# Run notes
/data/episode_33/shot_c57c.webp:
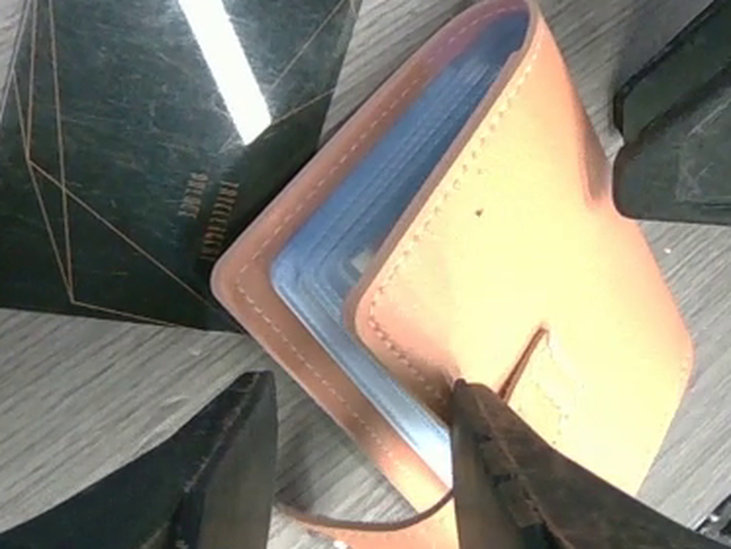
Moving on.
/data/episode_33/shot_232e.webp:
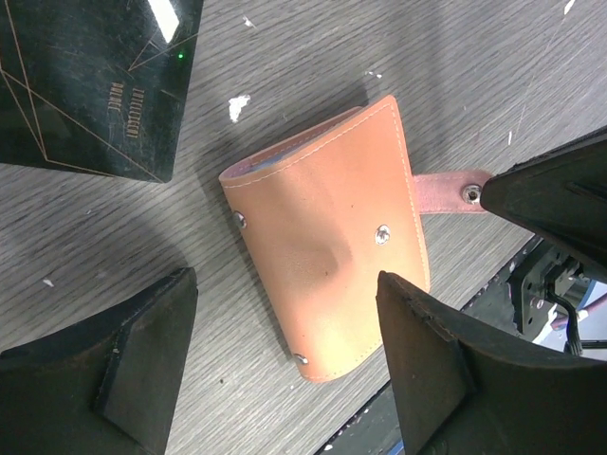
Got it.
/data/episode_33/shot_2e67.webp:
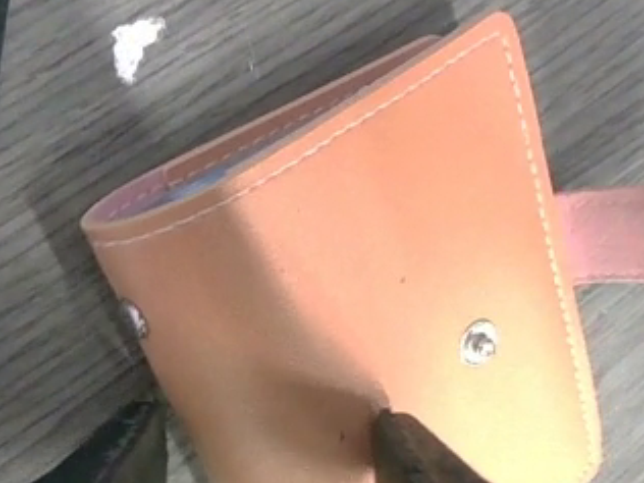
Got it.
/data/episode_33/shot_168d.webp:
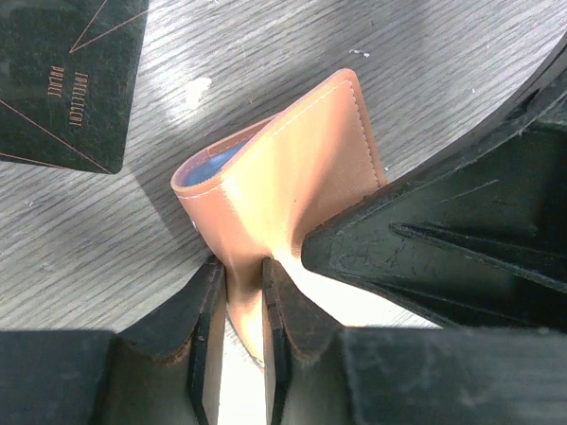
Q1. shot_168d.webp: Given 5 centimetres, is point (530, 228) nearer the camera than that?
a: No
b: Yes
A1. a

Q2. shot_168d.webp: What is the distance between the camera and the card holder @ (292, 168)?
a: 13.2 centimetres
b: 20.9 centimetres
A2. a

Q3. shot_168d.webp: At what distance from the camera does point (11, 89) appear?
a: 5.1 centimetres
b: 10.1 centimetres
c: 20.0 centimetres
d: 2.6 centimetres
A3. b

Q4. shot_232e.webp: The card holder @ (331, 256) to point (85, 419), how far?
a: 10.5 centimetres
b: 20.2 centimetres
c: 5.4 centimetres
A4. a

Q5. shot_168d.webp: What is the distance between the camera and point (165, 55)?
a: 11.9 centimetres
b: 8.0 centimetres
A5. a

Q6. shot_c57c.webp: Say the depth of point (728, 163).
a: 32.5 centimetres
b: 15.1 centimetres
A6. b

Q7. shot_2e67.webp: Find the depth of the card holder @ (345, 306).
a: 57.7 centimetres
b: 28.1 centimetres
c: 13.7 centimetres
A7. c

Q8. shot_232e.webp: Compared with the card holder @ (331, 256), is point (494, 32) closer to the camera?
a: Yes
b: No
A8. b

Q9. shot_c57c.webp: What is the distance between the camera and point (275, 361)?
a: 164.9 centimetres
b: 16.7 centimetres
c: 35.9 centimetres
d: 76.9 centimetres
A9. b

